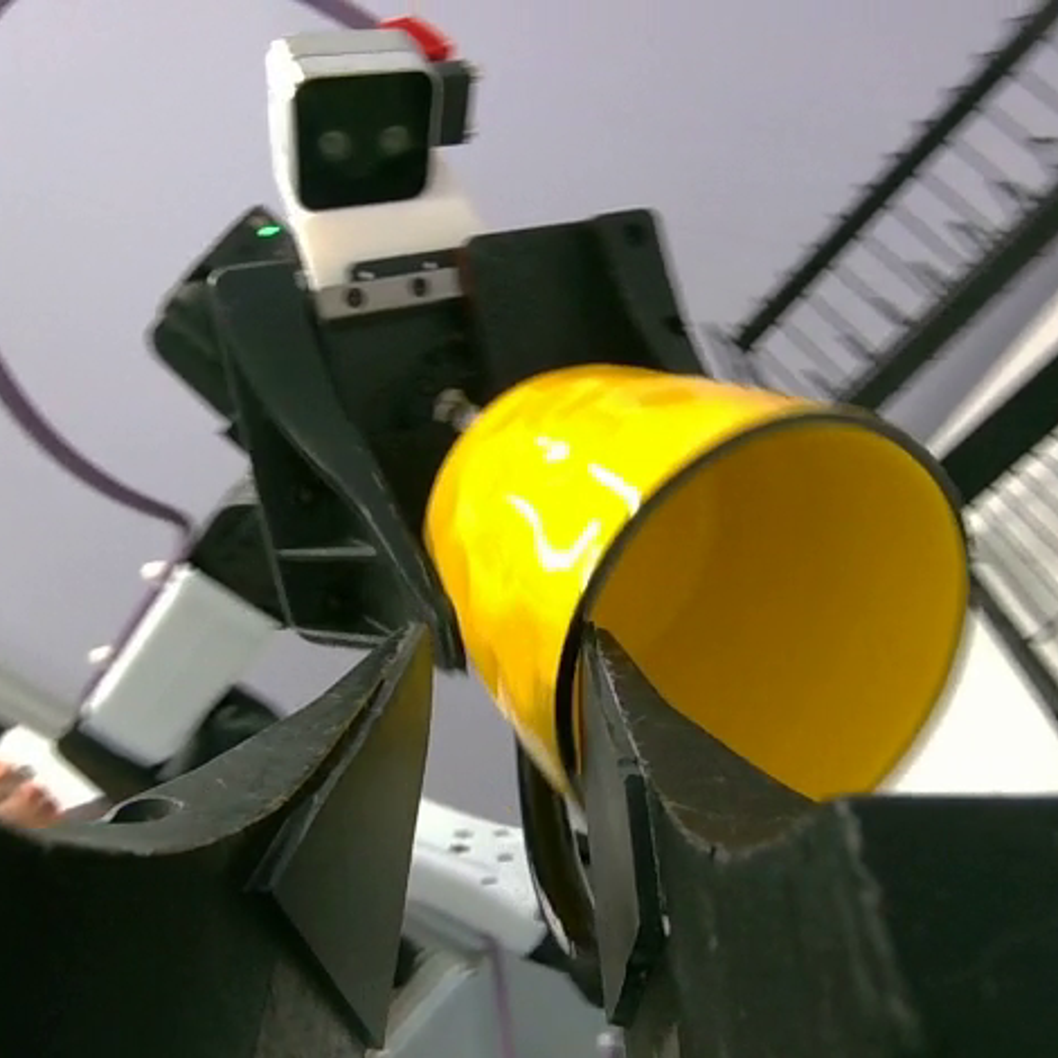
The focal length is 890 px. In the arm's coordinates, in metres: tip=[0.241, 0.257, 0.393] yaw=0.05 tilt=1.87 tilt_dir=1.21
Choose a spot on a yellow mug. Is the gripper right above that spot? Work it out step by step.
Yellow mug: at (764, 541)
Spot straight below the gripper: (526, 662)
Gap right in the picture ≈ 0.033 m
Gap up in the picture ≈ 0.056 m
Picture right, in the arm's axes = (cos(yaw), sin(yaw)) = (cos(0.05), sin(0.05)) = (0.999, 0.050)
Picture up, in the arm's axes = (-sin(yaw), cos(yaw)) = (-0.050, 0.999)
Move = gap right × picture right + gap up × picture up = 0.033 × (0.999, 0.050) + 0.056 × (-0.050, 0.999) = (0.030, 0.058) m
Target = tip + move = (0.241, 0.257) + (0.030, 0.058) = (0.271, 0.315) m
Length of the move = √(0.030² + 0.058²) = 0.065 m
Lined up (within 0.02 m)? 0.065 ≥ 0.02, so no
